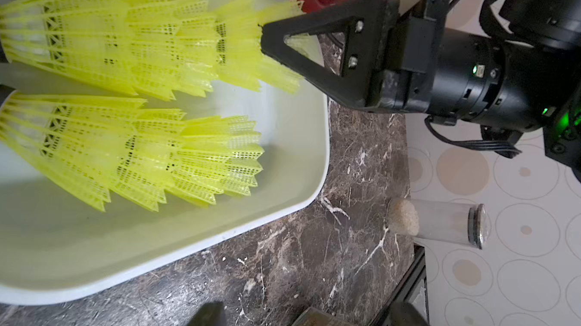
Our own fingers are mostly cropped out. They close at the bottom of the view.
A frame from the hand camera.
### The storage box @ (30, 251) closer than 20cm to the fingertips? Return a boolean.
true

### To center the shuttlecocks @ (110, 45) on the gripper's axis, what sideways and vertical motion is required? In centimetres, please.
left 10.4cm; up 6.6cm

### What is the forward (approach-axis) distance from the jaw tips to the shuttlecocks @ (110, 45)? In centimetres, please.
10.0cm

